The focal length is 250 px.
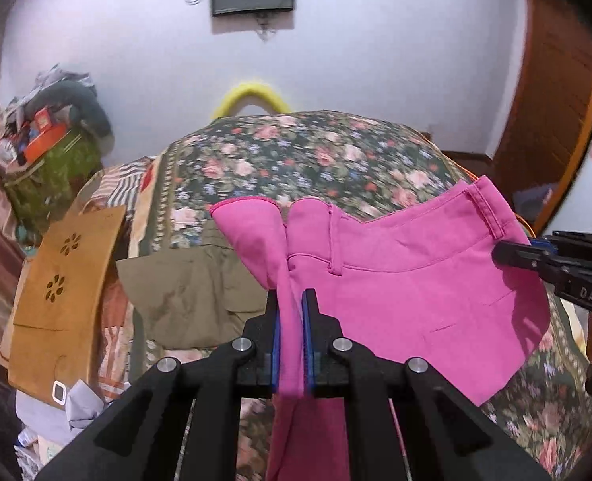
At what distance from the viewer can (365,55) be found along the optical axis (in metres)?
1.048

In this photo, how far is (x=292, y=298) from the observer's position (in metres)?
0.111

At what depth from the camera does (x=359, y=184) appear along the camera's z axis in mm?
505

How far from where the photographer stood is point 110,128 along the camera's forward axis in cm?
102.3

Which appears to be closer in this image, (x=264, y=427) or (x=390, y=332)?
(x=390, y=332)

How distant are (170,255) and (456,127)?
6.875ft

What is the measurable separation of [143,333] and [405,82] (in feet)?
5.639

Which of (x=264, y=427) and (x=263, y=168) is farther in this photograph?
(x=263, y=168)

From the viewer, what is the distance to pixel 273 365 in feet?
0.240

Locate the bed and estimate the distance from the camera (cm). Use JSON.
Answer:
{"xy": [311, 154], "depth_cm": 55.4}

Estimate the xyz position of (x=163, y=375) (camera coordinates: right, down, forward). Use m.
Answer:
(-0.041, 0.042, 0.059)

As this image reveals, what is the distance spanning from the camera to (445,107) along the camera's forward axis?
4.449 feet

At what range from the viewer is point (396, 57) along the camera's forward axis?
1.061 metres

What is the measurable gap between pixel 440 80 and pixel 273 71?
113.7cm

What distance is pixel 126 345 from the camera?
1.082 feet

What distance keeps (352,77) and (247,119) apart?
944mm

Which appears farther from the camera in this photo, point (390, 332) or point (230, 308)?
point (230, 308)

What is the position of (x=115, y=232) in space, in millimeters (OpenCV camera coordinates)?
(-425, -18, 460)
